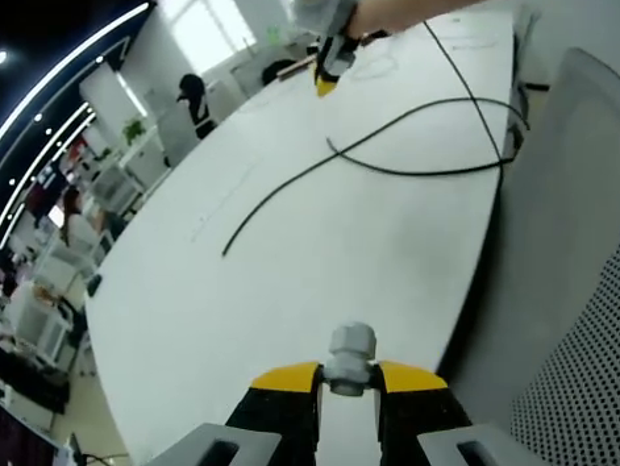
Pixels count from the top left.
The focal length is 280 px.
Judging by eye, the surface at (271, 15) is 2231 mm from the camera.
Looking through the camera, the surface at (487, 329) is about 227 mm away.
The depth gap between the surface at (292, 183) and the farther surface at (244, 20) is 1861 mm.
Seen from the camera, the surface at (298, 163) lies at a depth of 601 mm.
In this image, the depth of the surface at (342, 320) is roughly 319 mm.
